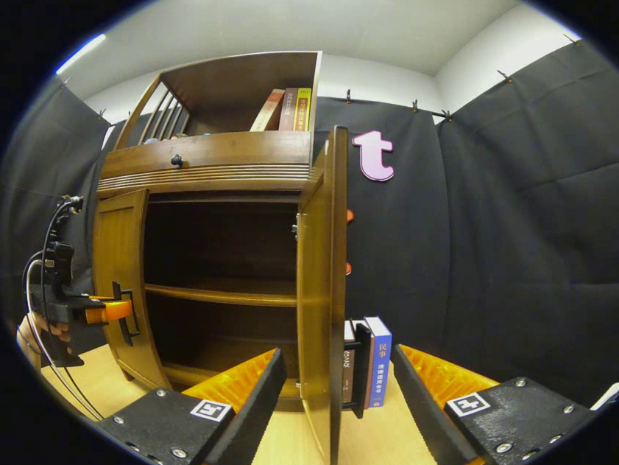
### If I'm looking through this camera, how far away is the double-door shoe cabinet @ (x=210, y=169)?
about 450 mm

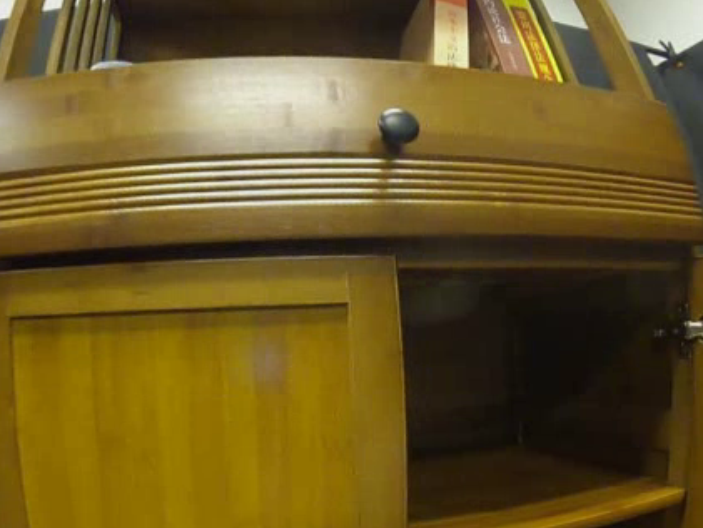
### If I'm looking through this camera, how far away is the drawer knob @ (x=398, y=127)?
about 345 mm

